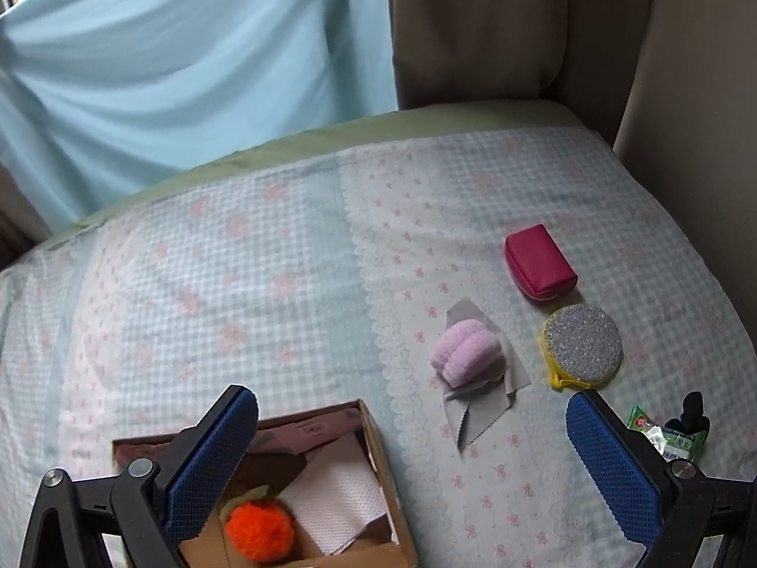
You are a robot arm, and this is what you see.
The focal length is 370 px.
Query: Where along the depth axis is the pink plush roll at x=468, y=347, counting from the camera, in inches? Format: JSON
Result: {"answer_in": 15.4}
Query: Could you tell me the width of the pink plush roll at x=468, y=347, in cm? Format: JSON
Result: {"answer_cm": 7.2}
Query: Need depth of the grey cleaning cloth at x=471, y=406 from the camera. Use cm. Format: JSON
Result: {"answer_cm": 40.5}
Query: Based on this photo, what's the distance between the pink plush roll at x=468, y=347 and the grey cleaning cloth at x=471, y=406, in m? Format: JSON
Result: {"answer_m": 0.074}
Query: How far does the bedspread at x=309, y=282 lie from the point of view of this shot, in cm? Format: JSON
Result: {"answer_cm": 50.6}
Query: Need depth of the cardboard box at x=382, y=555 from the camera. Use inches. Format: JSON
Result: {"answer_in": 10.9}
